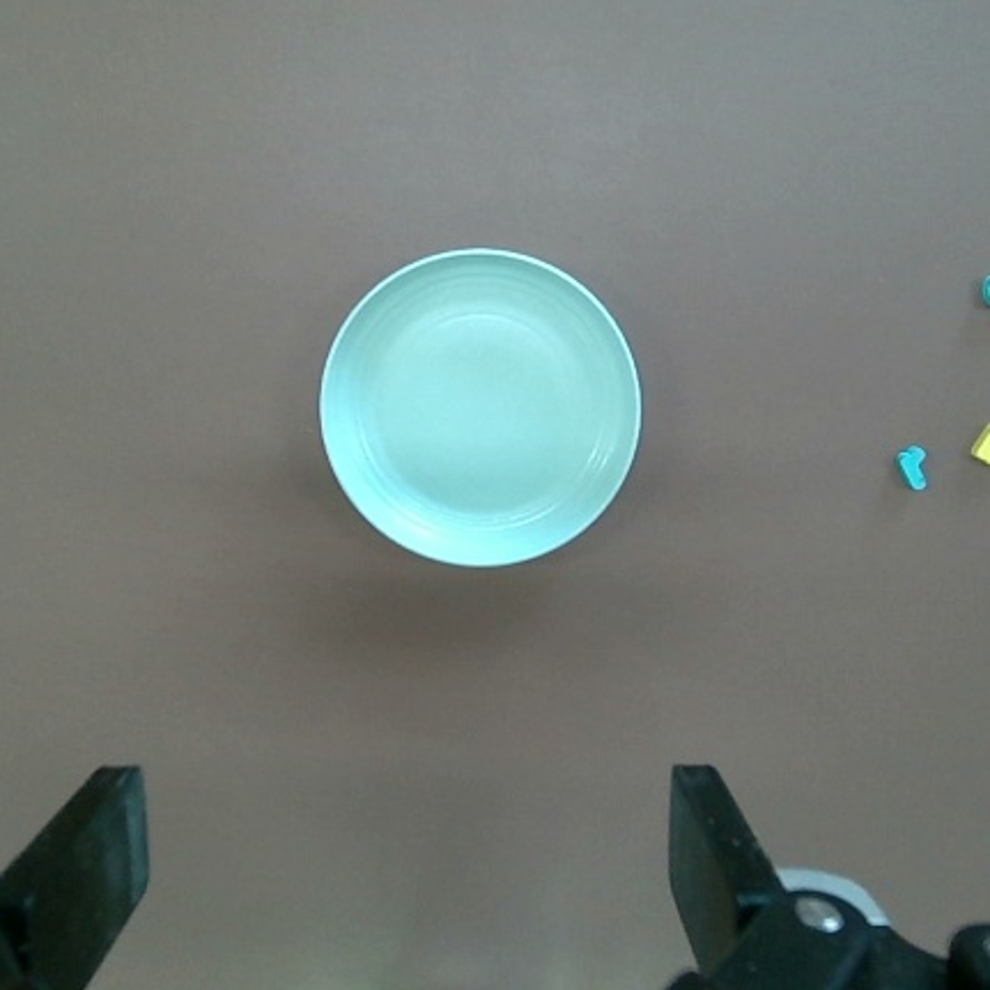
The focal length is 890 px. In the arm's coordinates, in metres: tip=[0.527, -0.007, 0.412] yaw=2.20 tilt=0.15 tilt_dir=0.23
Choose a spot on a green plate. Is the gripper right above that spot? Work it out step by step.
Green plate: at (478, 410)
Spot straight below the gripper: (487, 400)
Error right in the picture ≈ -0.006 m
Error up in the picture ≈ -0.006 m
Picture right, in the arm's axes = (cos(yaw), sin(yaw)) = (cos(2.20), sin(2.20)) = (-0.589, 0.808)
Picture up, in the arm's axes = (-sin(yaw), cos(yaw)) = (-0.808, -0.589)
Move = error right * picture right + error up * picture up = -0.006 * (-0.589, 0.808) + (-0.006) * (-0.808, -0.589) = (0.008, -0.001) m
Goal = tip + move = (0.527, -0.007) + (0.008, -0.001) = (0.535, -0.008) m
Length of the move = sqrt(0.008^2 + (-0.001)^2) = 0.008 m
Lined up (within 0.02 m)? 0.008 < 0.02, so yes
